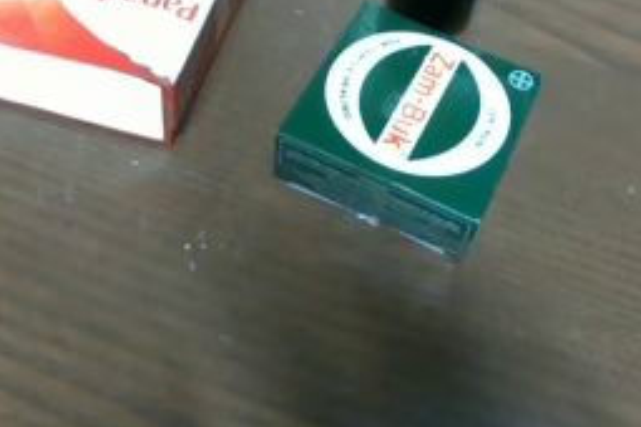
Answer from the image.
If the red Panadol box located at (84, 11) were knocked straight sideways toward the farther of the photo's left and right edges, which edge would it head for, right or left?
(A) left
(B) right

(B)

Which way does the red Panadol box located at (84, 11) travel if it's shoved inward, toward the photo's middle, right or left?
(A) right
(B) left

(A)

